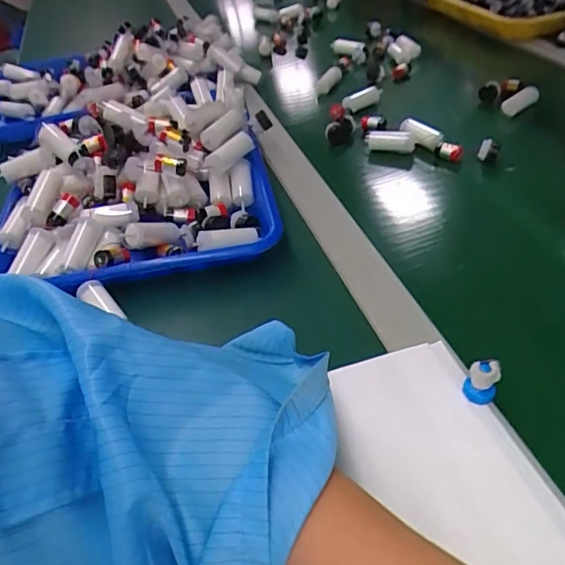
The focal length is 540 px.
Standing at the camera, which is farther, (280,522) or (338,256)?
(338,256)

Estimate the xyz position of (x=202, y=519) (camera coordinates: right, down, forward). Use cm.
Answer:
(-3.4, 10.2, 23.0)

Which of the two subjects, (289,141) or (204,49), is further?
(204,49)

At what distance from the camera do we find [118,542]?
0.20 m

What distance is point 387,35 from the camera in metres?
0.83

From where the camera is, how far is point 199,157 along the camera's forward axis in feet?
1.69

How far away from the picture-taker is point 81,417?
230 millimetres

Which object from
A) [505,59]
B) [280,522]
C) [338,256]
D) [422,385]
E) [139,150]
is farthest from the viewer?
[505,59]

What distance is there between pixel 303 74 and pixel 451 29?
11.73 inches

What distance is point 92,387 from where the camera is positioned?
0.22m

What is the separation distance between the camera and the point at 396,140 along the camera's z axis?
58.0 cm

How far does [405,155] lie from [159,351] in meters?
0.43

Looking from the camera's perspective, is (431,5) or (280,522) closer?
(280,522)

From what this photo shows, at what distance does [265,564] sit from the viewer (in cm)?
21.3

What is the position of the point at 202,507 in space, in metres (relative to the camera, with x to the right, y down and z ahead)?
(-0.034, 0.097, 0.231)

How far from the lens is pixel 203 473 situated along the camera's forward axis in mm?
235

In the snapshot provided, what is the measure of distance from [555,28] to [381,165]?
41.2 centimetres

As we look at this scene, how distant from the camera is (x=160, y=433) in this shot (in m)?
0.24

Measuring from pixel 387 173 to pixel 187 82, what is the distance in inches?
10.37

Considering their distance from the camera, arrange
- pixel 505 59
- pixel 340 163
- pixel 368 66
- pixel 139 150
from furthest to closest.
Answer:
1. pixel 505 59
2. pixel 368 66
3. pixel 340 163
4. pixel 139 150

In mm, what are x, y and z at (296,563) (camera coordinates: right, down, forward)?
(5, 109, 208)

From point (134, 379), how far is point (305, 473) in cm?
8.6

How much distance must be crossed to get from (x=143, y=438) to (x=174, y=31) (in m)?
0.60
